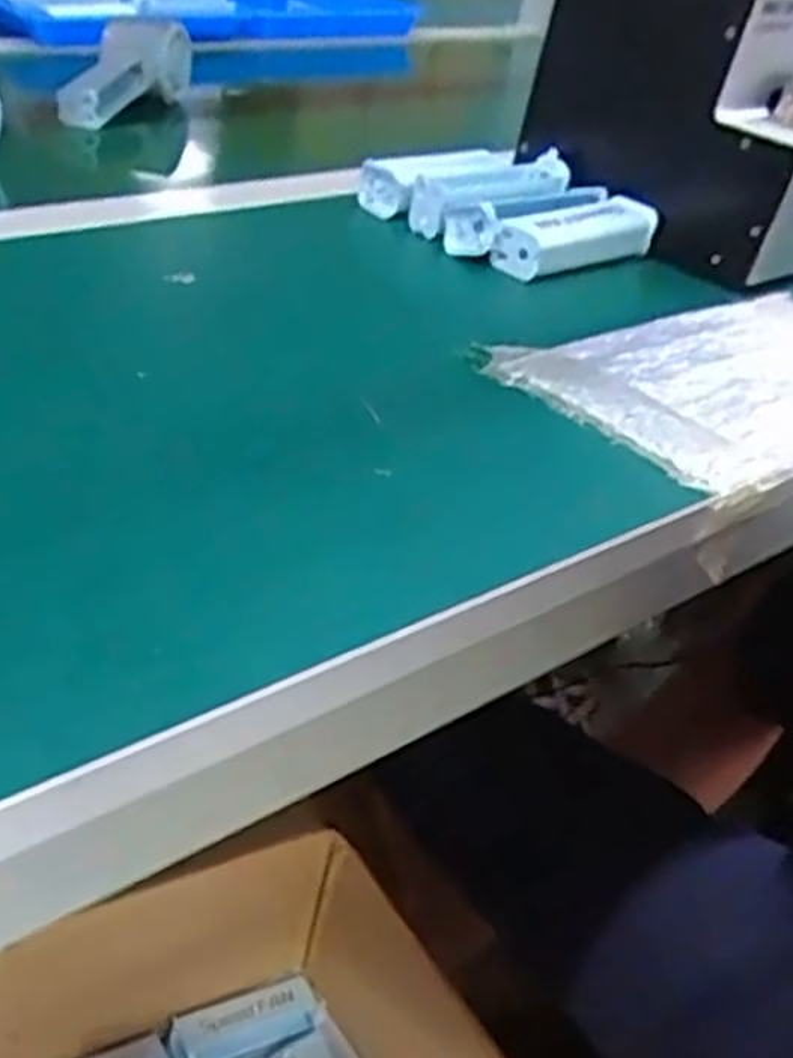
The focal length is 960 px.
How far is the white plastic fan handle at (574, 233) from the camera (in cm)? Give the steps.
Opposite edges: (489, 256), (658, 220)
Actual span: about 9.9 cm
Span in the image = sqrt((658 - 489)^2 + (256 - 220)^2) = 173 px
Distance from the camera = focal length * actual span / span in the image = 960 * 9.9 / 173 = 54.9 cm
